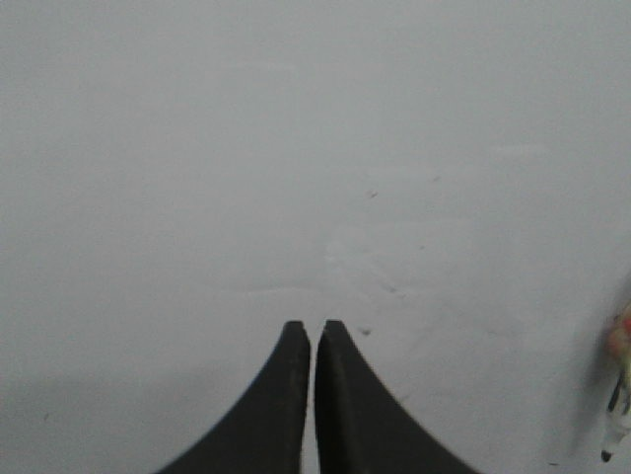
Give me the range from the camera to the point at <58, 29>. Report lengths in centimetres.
21
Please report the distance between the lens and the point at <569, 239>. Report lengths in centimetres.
25
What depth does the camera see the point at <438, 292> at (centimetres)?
25
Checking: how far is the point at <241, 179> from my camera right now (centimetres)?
23
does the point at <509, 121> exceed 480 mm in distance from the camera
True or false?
False.
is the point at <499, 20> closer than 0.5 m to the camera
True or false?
True.
